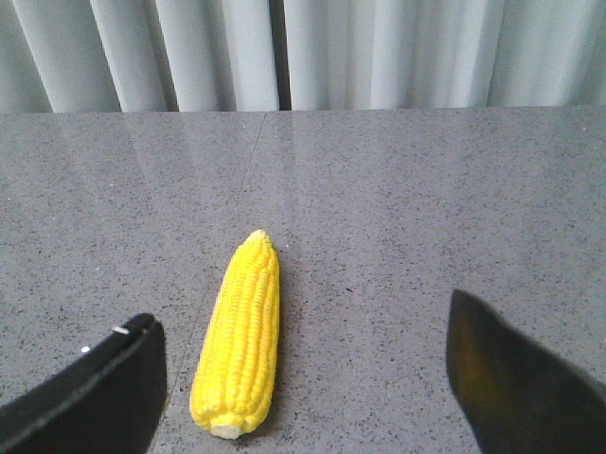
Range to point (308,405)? 31.5cm
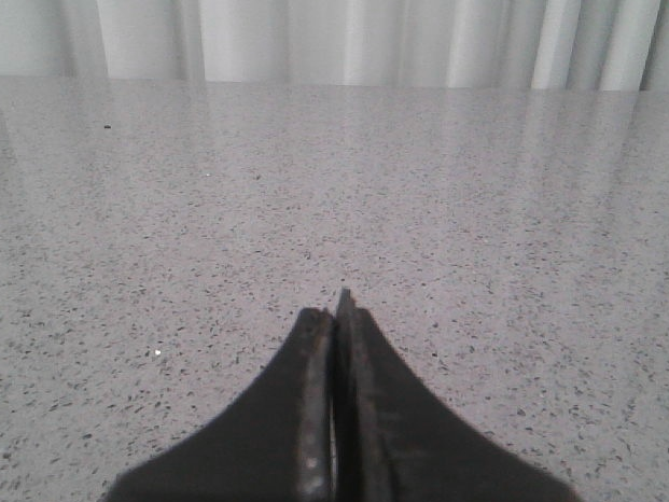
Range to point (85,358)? 21.9cm
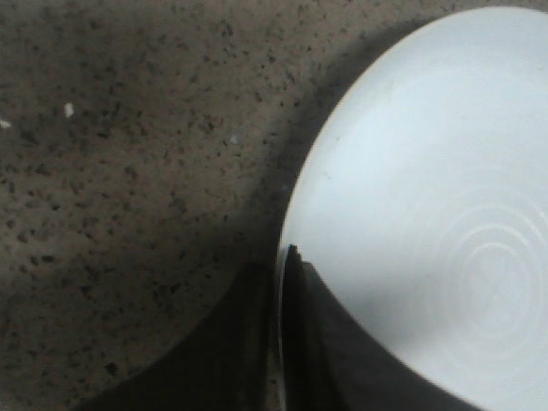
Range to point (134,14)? 12.8cm
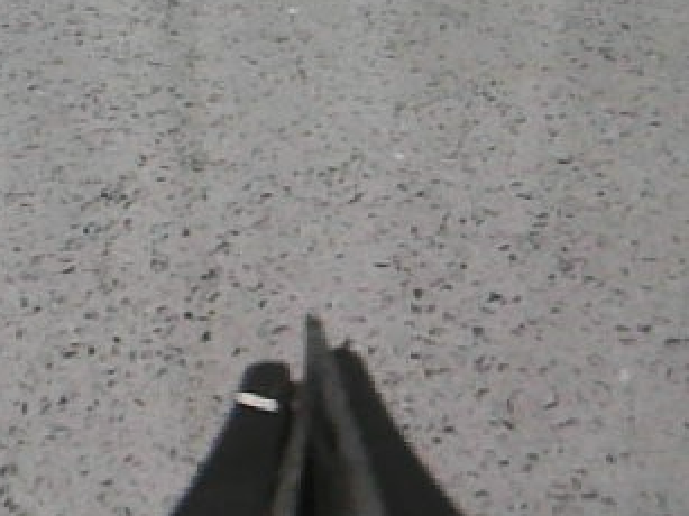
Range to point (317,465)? 9.2cm
